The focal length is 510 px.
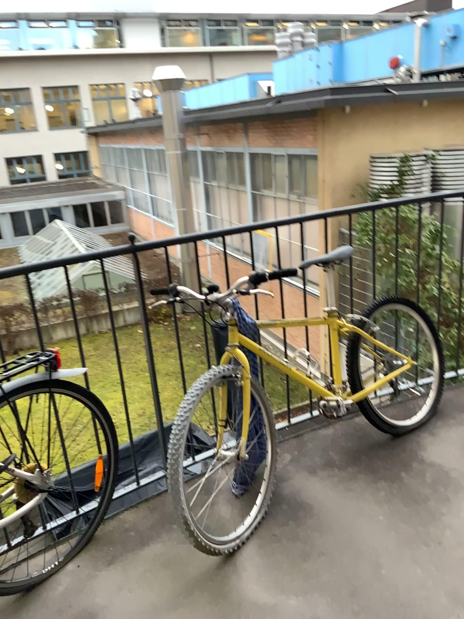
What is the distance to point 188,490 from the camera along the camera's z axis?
1.94m

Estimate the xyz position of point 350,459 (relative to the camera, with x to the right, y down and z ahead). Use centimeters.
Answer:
(51, 66, 217)

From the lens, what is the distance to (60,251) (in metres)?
1.77

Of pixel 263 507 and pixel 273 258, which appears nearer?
pixel 263 507

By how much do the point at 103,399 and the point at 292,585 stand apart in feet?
3.01

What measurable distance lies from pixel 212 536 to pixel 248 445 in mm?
402

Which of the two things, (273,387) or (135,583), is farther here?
(273,387)

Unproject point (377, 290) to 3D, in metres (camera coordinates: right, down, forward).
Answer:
(0.69, -0.06, 2.41)

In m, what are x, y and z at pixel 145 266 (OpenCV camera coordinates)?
(-0.32, -0.14, 1.94)

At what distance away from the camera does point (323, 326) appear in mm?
2197

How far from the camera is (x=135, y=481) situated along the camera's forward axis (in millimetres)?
2021

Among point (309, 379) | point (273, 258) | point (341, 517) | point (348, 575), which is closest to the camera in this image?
point (348, 575)

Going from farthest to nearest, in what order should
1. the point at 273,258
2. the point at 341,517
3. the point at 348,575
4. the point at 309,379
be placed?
1. the point at 273,258
2. the point at 309,379
3. the point at 341,517
4. the point at 348,575

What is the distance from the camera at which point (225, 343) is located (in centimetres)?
198

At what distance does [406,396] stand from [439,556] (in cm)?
98

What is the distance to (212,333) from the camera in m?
2.01

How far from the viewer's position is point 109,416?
1938mm

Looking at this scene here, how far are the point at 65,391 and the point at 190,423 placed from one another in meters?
0.73

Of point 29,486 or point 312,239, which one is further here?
point 312,239

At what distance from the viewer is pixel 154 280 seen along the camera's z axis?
1962 mm

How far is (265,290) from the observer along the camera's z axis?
81.2 inches

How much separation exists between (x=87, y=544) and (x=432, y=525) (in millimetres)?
1222

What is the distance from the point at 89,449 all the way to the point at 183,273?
2.41 ft
